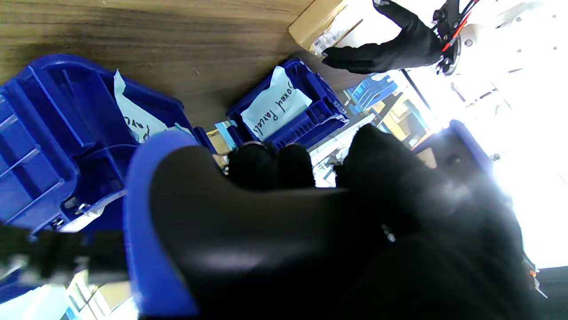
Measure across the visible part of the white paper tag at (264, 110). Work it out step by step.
Real size ~ 12.6 cm
Edges: (247, 126), (293, 86)
Size in the image = sqrt((293 - 247)**2 + (126 - 86)**2) = 61 px
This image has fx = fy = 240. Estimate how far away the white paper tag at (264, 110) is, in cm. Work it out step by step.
Depth = focal length * real size / size in the image = 240 * 12.6 / 61 = 49.6 cm
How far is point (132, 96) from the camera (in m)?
0.279
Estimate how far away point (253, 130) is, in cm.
50.5
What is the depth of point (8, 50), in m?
0.188
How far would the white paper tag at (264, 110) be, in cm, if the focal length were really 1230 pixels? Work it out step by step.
Depth = focal length * real size / size in the image = 1230 * 12.6 / 61 = 254.1 cm
